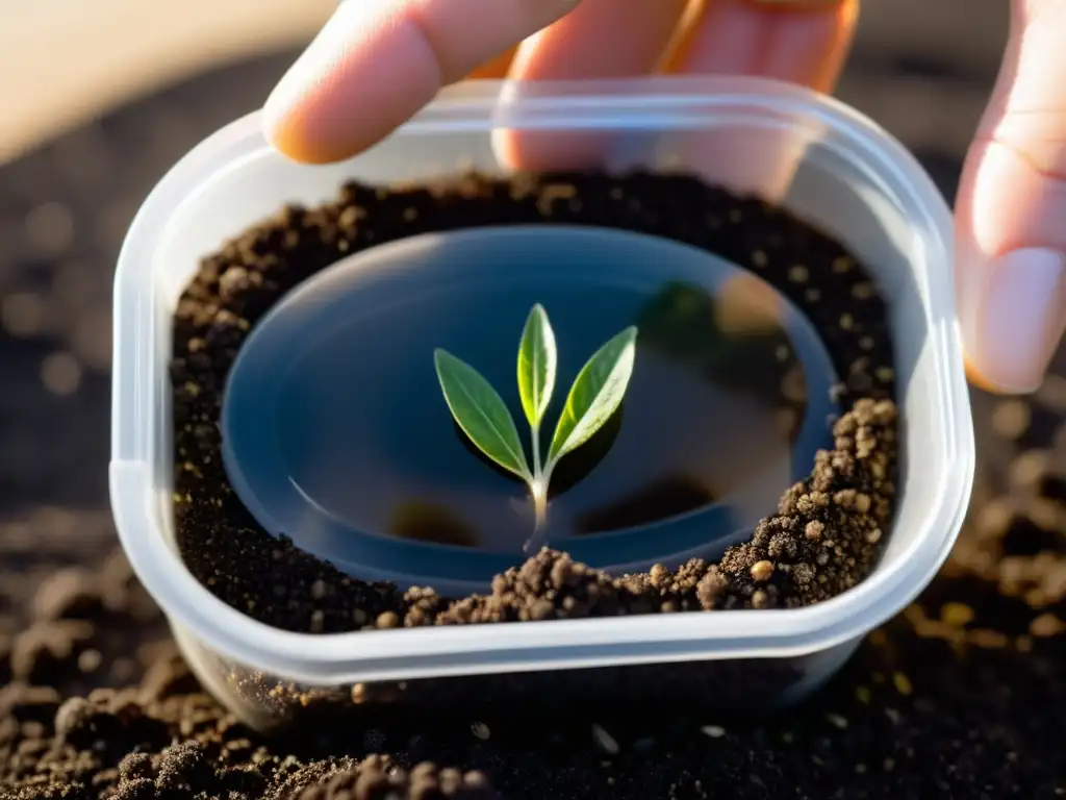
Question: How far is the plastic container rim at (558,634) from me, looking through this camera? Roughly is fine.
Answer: 0.21 m, roughly.

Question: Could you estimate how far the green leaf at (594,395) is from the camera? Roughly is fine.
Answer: It's about 0.24 m away.

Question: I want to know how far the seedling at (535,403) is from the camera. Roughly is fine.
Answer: That's 0.24 m.

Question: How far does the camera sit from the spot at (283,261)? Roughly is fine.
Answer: 0.26 m.

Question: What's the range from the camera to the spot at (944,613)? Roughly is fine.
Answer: Looks like 0.28 m.

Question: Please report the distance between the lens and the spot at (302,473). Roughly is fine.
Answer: That's 0.24 m.

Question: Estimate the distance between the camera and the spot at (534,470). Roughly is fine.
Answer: That's 0.24 m.

